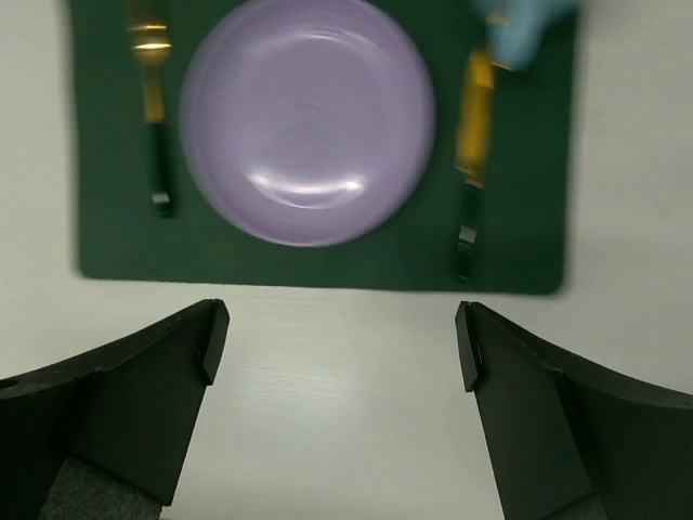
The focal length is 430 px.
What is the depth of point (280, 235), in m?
0.35
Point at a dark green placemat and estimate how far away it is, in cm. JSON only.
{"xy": [126, 243], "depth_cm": 39.1}
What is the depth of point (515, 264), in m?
0.36
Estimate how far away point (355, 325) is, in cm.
37.9
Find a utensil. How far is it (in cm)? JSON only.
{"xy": [149, 48], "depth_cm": 36.7}
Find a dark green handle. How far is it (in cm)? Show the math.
Position in the image: (162, 172)
Endpoints: (159, 123), (164, 216)
Size in pixels = sqrt((164 - 159)^2 + (216 - 123)^2) = 93 px
Actual size: about 8.2 cm
Distance = focal length * actual size / size in pixels = 430 * 8.2 / 93 = 37.9 cm
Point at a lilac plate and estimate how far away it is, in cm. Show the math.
Position in the image: (306, 105)
Endpoints: (182, 122), (432, 122)
Size in pixels = 432 - 182 = 250 px
Actual size: about 21.6 cm
Distance = focal length * actual size / size in pixels = 430 * 21.6 / 250 = 37.2 cm
